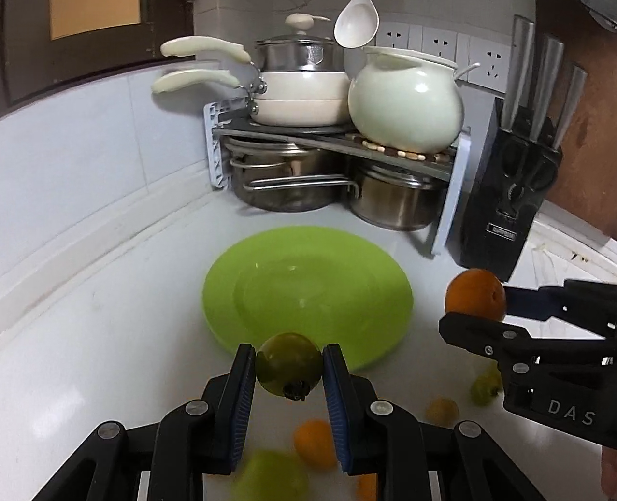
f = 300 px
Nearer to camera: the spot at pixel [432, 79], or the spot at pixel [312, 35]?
The spot at pixel [432, 79]

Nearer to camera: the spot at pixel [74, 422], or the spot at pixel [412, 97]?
The spot at pixel [74, 422]

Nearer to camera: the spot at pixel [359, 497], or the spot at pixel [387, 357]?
The spot at pixel [359, 497]

